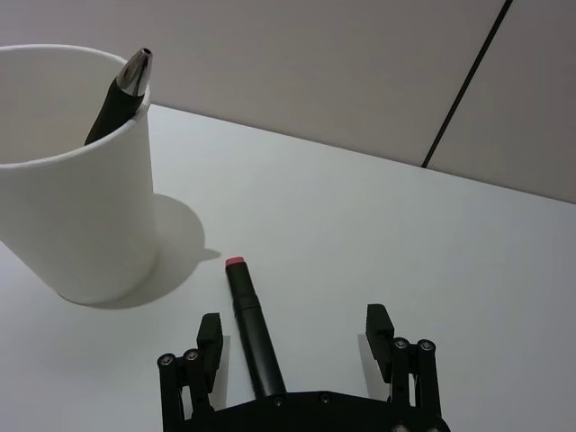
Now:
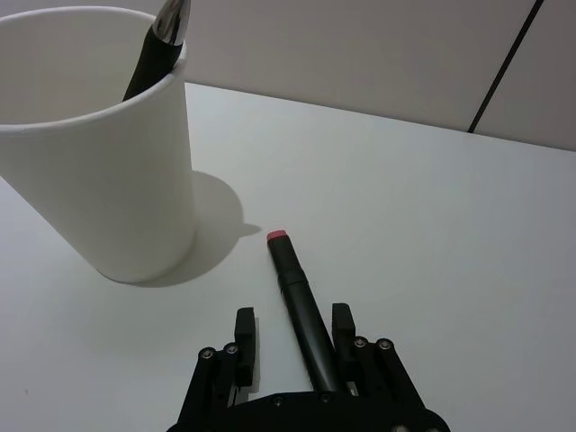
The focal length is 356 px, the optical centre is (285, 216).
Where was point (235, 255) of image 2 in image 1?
[194, 278]
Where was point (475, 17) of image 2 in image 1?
[424, 67]
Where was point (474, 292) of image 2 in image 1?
[416, 317]
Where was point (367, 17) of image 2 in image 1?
[329, 59]
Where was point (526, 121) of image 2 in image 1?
[471, 159]
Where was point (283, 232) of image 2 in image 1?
[241, 259]
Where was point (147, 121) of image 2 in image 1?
[108, 161]
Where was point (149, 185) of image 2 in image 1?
[110, 216]
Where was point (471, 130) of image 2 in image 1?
[424, 165]
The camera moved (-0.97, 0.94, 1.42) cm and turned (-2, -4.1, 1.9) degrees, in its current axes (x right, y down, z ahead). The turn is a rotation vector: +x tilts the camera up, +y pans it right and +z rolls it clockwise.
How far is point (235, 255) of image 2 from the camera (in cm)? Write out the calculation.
Match in image 1: (194, 278)
Lens distortion: small
Corrected for the turn = (194, 278) rotated by (2, 4.1, -1.9) degrees = (223, 267)
Shift in x = 223 − 235 = -12 px
Pixels from centre = 223 − 285 = -62 px
Depth = (focal length × move right − pixels from centre × move ahead) / shift = (356 × (-0.97) − (-62) × 1.42) / (-12) = (-345.32 − (-88.04)) / (-12) = -257.28 / (-12) = 21.4 cm
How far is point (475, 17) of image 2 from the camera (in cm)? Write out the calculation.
Match in image 1: (424, 67)
Lens distortion: small
Corrected for the turn = (424, 67) rotated by (2, 4.1, -1.9) degrees = (451, 42)
Shift in y = 42 − 17 = 25 px
Pixels from centre = 42 − 216 = -174 px
Depth = (focal length × move down − pixels from centre × move ahead) / shift = (356 × 0.94 − (-174) × 1.42) / 25 = (334.64 − (-247.08)) / 25 = 581.72 / 25 = 23.3 cm
